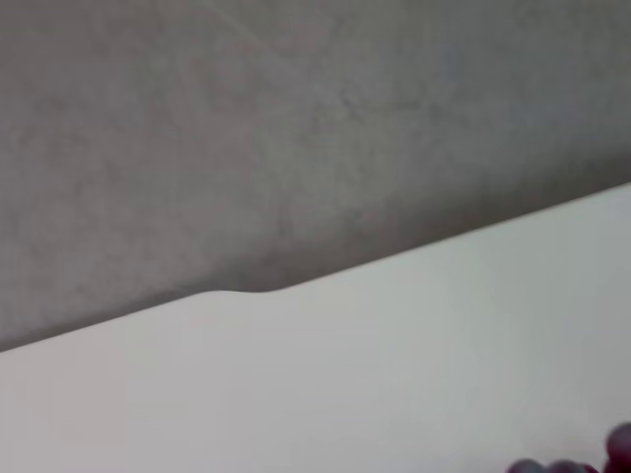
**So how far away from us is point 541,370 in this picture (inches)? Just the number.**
13

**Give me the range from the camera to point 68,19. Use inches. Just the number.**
14

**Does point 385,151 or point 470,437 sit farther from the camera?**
point 385,151

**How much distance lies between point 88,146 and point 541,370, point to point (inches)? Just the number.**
12

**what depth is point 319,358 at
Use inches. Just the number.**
15

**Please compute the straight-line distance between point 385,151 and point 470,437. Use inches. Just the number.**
8

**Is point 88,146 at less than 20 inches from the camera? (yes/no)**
yes

